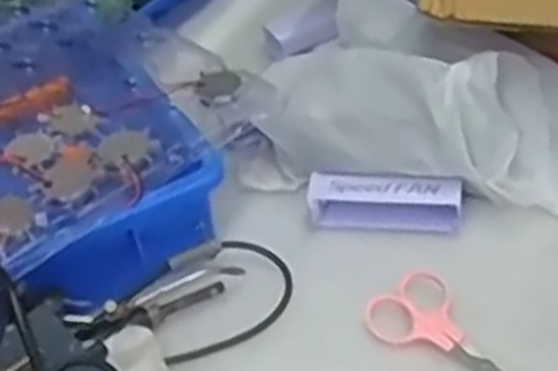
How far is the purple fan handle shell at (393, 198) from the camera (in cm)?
64.0
